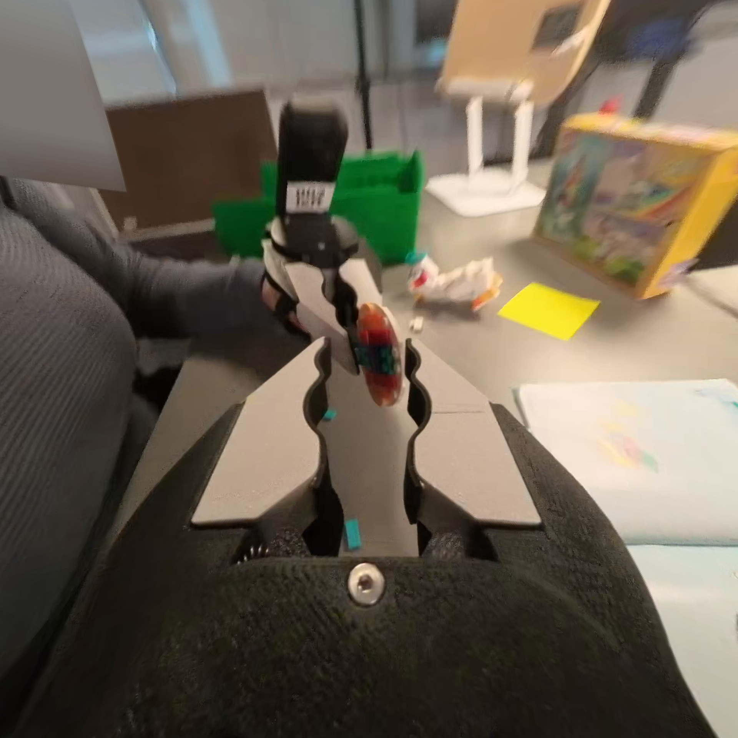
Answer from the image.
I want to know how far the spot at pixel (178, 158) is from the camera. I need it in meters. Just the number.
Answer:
2.370
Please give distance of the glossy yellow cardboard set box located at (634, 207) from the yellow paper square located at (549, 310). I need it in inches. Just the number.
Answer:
5.1
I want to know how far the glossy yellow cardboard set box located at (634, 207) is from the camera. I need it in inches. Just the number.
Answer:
12.8
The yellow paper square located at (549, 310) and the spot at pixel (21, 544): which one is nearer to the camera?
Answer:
spot at pixel (21, 544)
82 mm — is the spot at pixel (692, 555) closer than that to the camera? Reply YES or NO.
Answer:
NO
